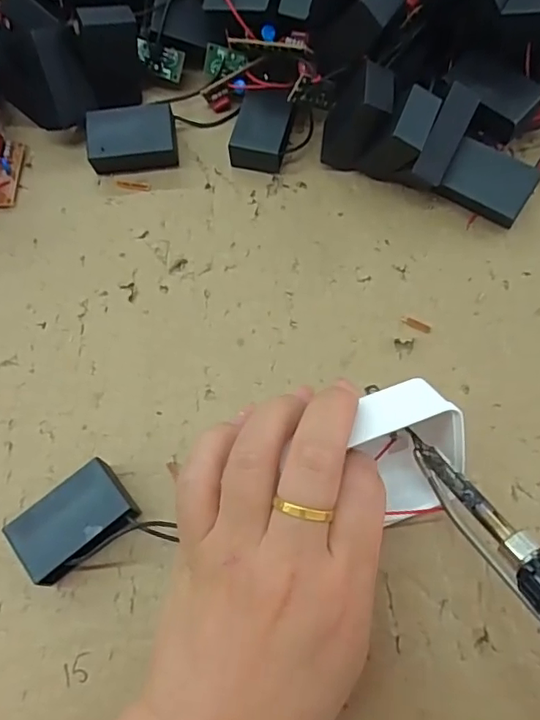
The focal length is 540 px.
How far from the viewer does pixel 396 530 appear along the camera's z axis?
0.778 feet

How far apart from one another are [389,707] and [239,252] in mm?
219

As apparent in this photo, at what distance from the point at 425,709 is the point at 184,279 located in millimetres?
222

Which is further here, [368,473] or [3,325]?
[3,325]

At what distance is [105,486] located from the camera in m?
0.232

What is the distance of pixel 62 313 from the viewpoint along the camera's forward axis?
0.921 feet

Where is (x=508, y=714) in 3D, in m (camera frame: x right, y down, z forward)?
(0.093, 0.139, 0.213)

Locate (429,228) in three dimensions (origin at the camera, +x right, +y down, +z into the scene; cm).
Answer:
(8.7, -7.1, 29.6)

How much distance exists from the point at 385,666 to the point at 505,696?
48 millimetres

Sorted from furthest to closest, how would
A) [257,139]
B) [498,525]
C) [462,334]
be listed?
[257,139]
[462,334]
[498,525]

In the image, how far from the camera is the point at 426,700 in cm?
21.5

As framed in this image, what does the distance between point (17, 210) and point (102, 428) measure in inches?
5.50

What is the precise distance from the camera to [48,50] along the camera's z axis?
28.5 cm

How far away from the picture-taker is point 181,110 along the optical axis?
32.5 cm

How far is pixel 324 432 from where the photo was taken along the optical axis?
0.176 m

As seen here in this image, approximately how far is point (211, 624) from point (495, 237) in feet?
0.779

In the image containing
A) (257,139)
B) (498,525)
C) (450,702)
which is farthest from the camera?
(257,139)

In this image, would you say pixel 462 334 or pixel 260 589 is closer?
pixel 260 589

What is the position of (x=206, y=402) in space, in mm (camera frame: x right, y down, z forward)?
(-30, 21, 262)

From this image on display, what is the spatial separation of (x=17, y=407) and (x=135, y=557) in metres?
0.093

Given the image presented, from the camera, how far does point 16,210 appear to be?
0.304 m

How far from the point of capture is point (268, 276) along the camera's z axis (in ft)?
0.940

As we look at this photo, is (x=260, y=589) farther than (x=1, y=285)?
No
